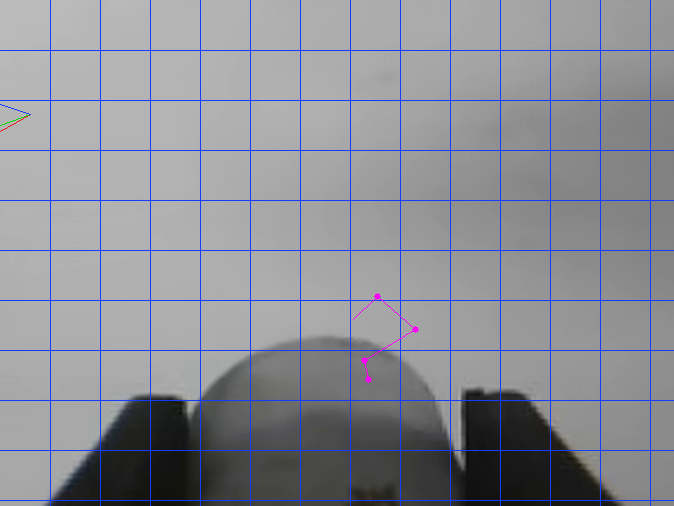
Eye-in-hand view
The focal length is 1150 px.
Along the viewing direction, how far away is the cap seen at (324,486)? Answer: about 0.111 m
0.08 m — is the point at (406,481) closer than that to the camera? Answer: no
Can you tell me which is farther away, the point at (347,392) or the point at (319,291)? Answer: the point at (319,291)
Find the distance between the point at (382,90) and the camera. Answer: about 0.245 m
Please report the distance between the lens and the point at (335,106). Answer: about 0.247 m
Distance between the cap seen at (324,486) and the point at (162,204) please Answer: about 0.154 m
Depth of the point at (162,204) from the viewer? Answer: about 0.256 m
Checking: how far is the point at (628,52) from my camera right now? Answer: about 0.239 m
